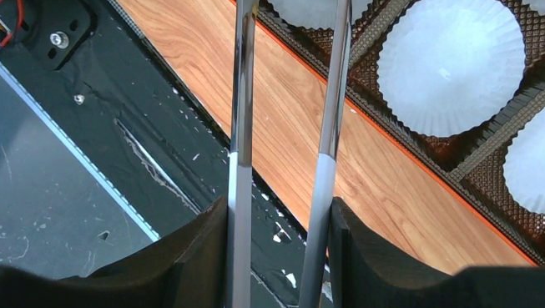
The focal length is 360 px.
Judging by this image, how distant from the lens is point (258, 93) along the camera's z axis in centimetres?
29.6

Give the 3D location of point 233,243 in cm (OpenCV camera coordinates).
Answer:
(-1.4, 3.2, 12.8)

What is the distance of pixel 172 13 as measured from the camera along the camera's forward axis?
0.966 ft

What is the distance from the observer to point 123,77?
1.055 feet

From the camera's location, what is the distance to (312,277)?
132mm

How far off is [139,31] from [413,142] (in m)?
0.239

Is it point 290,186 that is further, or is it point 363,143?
point 290,186

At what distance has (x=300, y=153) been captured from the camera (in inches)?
11.86

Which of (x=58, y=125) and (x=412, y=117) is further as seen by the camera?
(x=58, y=125)

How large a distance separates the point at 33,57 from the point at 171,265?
334 millimetres

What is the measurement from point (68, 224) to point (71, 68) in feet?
0.533

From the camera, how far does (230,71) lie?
0.296 m

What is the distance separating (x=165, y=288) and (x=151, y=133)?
27.5cm

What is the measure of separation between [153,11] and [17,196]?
252 millimetres

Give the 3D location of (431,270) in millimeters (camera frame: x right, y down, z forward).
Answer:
(34, 25, 73)

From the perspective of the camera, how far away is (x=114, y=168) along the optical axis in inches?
13.75

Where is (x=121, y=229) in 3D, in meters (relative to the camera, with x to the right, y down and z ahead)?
(-0.151, 0.077, 0.370)

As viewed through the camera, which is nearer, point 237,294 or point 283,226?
point 237,294

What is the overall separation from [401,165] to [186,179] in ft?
0.623

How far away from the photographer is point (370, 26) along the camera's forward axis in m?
0.241

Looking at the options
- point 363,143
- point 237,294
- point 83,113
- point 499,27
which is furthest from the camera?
point 83,113

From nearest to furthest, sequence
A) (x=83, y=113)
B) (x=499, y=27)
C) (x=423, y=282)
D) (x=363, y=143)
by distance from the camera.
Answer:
(x=423, y=282) → (x=499, y=27) → (x=363, y=143) → (x=83, y=113)

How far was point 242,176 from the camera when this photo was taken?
135 millimetres
